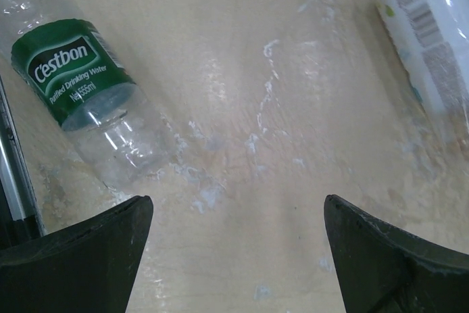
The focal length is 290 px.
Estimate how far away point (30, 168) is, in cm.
25.1
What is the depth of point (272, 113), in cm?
27.0
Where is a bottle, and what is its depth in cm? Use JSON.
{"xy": [29, 20], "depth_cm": 18.6}
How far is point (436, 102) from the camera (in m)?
0.25
